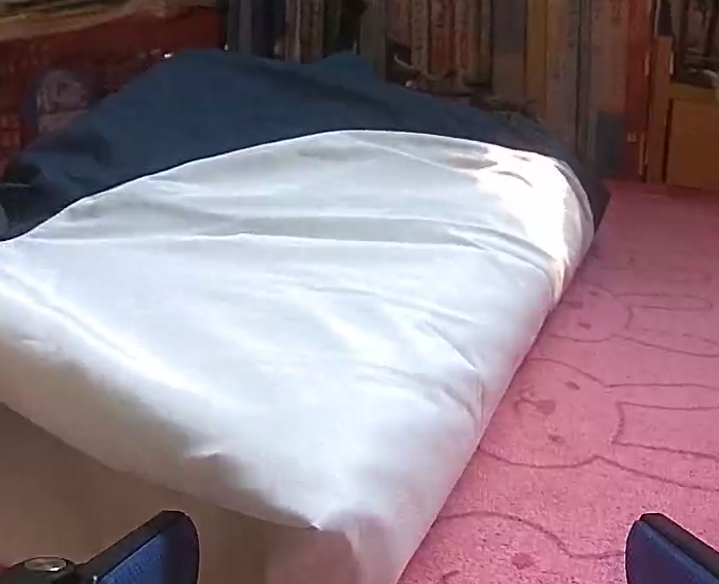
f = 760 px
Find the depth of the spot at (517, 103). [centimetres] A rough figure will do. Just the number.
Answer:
64
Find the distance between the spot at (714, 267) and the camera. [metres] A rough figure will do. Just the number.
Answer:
0.42
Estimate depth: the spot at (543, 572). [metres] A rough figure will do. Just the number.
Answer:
0.19
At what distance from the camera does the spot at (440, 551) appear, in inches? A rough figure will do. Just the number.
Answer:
8
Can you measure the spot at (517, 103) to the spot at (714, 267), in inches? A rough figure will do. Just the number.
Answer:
11
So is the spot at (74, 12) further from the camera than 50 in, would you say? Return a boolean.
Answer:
false
